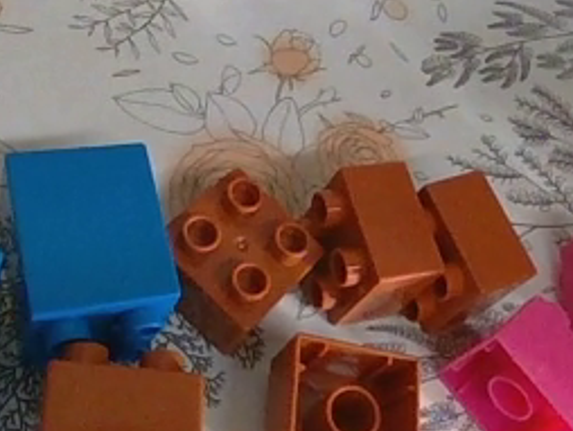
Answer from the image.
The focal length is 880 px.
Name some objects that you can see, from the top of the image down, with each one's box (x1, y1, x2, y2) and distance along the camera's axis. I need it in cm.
blue toy brick: [5, 144, 180, 366], 18.9 cm
brown toy brick: [305, 162, 442, 323], 21.2 cm
brown toy brick: [169, 171, 323, 352], 21.2 cm
brown toy brick: [404, 171, 537, 334], 22.1 cm

